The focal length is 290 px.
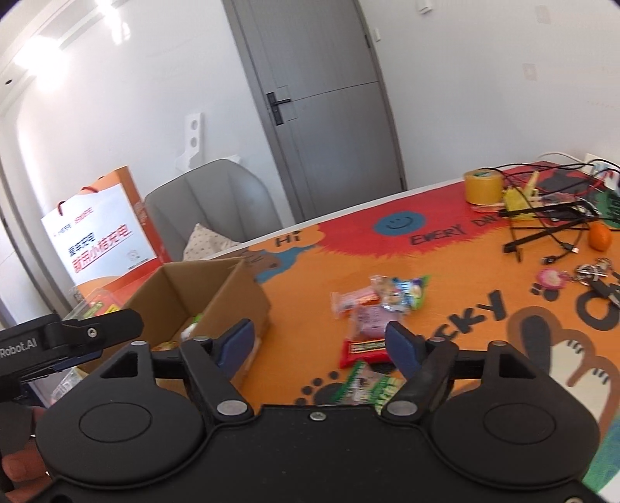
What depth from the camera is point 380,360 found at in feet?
0.853

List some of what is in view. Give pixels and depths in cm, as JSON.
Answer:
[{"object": "box", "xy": [248, 294], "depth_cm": 31.2}, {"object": "red flat packet", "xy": [364, 350], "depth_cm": 26.6}]

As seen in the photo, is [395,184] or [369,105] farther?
[395,184]

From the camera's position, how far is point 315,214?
209.3 centimetres

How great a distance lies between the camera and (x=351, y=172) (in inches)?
77.81

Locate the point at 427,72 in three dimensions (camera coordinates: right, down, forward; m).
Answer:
(0.523, -0.874, 1.107)

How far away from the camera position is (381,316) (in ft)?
0.946

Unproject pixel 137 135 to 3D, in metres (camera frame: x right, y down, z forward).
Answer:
(-1.270, -0.845, 1.616)

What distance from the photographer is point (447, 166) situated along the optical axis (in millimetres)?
1327

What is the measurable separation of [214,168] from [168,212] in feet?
0.777

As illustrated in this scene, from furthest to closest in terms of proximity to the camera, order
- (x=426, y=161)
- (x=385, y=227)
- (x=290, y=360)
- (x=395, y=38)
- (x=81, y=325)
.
(x=426, y=161) → (x=395, y=38) → (x=385, y=227) → (x=290, y=360) → (x=81, y=325)

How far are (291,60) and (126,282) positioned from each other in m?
1.719

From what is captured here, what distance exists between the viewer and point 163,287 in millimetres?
368

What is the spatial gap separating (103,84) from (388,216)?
2.215 meters

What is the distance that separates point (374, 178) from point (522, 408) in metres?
2.087

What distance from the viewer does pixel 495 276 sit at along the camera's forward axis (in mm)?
313

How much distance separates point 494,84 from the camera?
0.720 meters

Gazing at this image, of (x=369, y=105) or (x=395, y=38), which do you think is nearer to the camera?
(x=395, y=38)
